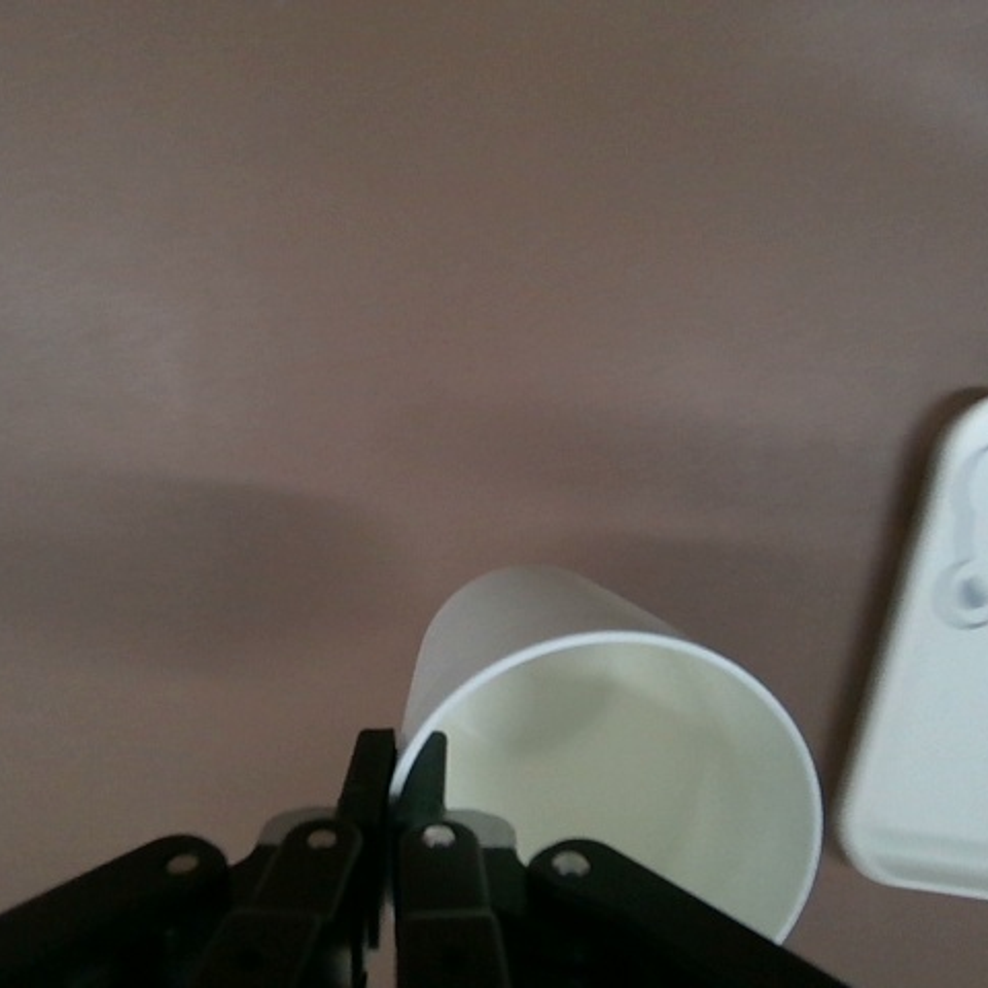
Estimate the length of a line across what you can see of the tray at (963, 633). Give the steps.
Real size ≈ 21.7 cm
Endpoints: (963, 402), (963, 894)
Apparent size = 894 - 402 = 492 px
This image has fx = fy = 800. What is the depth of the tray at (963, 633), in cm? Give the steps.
Distance from the camera = focal length · real size / apparent size = 800 · 21.7 / 492 = 35.3 cm
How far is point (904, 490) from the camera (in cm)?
33.6
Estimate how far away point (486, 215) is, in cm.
30.8
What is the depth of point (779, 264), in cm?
31.9
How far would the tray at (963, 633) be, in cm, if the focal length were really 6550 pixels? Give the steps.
Distance from the camera = focal length · real size / apparent size = 6550 · 21.7 / 492 = 288.9 cm
